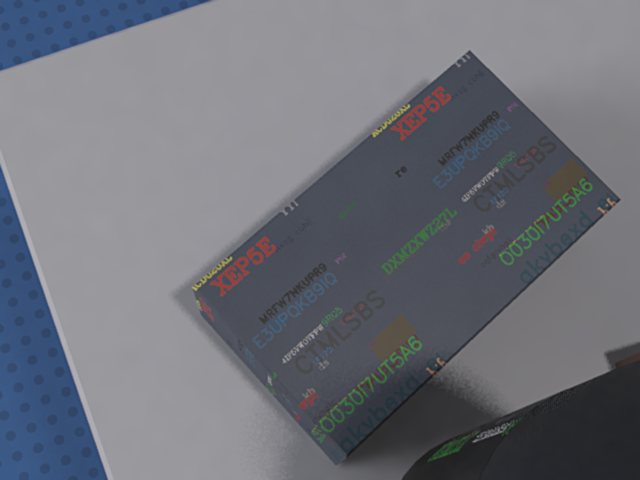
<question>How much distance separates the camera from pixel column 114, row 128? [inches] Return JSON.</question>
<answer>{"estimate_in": 15.3}</answer>
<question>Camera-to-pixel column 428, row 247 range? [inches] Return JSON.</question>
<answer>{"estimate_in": 13.0}</answer>
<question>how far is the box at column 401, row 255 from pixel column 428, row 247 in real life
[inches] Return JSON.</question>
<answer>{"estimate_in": 0.4}</answer>
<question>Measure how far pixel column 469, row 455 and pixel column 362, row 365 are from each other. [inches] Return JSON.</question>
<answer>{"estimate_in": 3.2}</answer>
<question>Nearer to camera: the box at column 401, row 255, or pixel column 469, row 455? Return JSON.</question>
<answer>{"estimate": "pixel column 469, row 455"}</answer>
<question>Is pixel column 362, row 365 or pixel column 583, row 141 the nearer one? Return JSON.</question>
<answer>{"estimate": "pixel column 362, row 365"}</answer>
